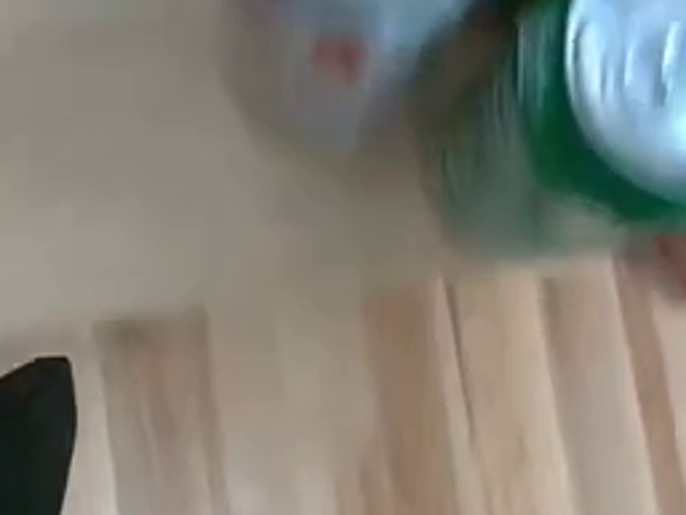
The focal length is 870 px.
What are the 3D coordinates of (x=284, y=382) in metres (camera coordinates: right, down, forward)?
(-0.029, 0.062, 0.429)

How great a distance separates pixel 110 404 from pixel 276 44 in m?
0.263

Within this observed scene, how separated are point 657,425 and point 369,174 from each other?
244 millimetres

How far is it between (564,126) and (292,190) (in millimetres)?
129

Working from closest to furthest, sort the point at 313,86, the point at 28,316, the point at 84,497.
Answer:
the point at 313,86 < the point at 28,316 < the point at 84,497

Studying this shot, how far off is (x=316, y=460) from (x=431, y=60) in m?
0.258

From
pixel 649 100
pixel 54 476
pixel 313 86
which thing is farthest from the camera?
pixel 313 86

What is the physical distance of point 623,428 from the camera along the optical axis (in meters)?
0.447

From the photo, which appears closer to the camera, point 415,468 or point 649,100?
point 649,100

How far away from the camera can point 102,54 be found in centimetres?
29.2

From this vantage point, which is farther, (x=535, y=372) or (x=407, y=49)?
(x=535, y=372)

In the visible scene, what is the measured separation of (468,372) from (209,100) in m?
0.214

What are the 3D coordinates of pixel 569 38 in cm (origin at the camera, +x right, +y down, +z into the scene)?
(4.7, -4.6, 18.0)

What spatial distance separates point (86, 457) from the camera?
414mm

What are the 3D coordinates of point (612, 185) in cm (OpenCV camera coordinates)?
(5.7, -1.5, 18.4)

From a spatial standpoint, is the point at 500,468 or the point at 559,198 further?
the point at 500,468

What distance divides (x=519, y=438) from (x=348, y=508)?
3.66 inches

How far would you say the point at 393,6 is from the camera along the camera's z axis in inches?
6.99

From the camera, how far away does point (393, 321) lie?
1.440 ft

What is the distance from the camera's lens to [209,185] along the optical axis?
0.292 metres

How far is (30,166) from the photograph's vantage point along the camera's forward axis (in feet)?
0.937

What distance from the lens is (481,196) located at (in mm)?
240

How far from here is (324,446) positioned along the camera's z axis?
42.8 centimetres
